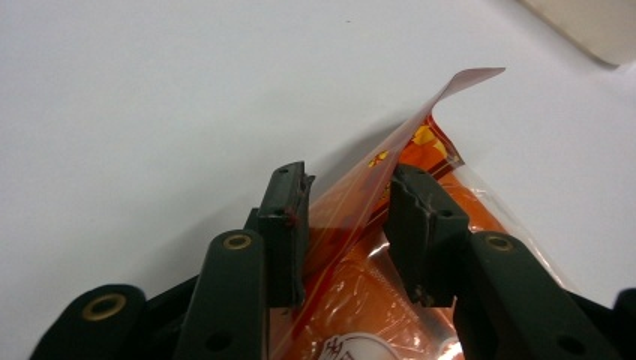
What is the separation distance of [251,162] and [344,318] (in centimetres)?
9.3

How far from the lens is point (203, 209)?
0.15 m

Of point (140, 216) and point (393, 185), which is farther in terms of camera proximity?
point (140, 216)

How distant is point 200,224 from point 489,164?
0.17 meters

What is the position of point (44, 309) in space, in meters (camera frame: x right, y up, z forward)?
(-0.106, -0.050, 0.125)

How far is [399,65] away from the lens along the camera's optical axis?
0.23 meters

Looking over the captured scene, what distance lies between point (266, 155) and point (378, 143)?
0.221 ft

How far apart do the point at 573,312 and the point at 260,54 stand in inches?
8.00

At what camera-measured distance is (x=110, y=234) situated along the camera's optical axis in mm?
142

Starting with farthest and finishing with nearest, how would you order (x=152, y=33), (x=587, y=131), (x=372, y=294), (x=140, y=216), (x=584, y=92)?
(x=584, y=92) → (x=587, y=131) → (x=152, y=33) → (x=140, y=216) → (x=372, y=294)

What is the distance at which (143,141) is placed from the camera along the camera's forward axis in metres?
0.17

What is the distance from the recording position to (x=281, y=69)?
207 mm

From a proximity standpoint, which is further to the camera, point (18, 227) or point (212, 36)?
point (212, 36)

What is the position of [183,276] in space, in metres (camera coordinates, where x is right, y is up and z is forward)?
(-0.058, -0.041, 0.139)

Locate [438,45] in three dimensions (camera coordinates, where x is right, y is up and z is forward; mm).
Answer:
(93, 104, 251)

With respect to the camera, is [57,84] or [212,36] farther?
[212,36]

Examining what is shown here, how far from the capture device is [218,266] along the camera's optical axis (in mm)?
64

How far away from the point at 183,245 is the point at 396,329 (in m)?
0.10

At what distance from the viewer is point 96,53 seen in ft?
0.61

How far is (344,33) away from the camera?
235mm

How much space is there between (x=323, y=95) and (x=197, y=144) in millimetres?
82

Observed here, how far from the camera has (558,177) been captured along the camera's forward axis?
8.32 inches

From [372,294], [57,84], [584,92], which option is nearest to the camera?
[372,294]
